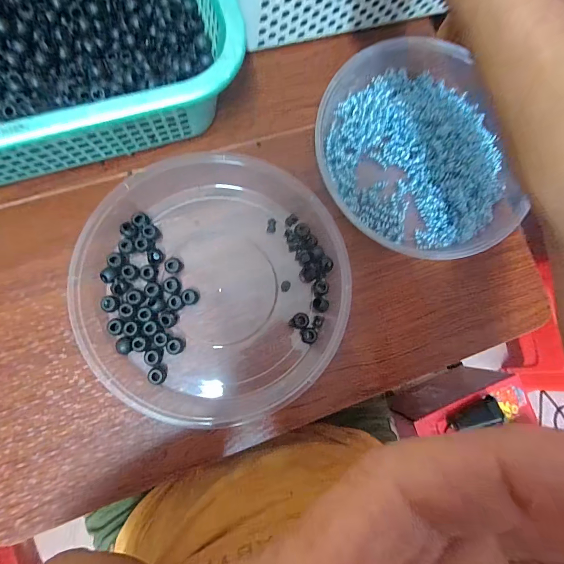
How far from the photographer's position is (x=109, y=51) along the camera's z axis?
324 mm

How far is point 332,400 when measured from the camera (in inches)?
12.17

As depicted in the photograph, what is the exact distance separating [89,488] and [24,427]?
0.256ft

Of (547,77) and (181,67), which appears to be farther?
(181,67)

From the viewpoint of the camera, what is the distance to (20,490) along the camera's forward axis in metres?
0.271

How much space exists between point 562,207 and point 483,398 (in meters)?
0.416

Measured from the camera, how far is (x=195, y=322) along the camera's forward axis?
1.006 ft

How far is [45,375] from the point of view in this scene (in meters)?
0.287

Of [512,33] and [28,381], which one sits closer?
[512,33]

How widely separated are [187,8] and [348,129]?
18.2cm

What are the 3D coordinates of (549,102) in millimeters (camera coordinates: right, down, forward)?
(144, -96, 174)

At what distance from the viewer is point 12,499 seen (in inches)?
10.60

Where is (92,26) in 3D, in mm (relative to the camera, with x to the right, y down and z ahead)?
(-183, -246, 317)

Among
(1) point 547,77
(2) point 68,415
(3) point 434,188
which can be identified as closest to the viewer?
(1) point 547,77

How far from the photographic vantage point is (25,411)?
0.281m

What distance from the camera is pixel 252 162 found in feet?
1.067

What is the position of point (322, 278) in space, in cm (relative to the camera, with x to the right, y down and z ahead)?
(4.0, -0.3, 31.6)

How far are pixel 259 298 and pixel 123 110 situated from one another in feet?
0.607

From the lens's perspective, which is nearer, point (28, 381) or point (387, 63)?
point (28, 381)

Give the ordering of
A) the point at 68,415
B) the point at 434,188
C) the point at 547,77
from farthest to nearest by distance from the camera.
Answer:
the point at 434,188 → the point at 68,415 → the point at 547,77

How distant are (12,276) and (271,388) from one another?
0.260 metres

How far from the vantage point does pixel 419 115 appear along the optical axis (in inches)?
12.88

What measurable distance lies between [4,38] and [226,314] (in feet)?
1.048
